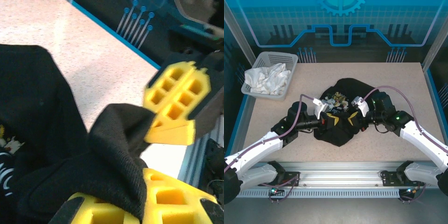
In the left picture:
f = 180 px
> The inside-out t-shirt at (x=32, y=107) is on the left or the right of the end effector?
Left.
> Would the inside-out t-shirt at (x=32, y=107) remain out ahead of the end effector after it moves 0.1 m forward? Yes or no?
Yes.
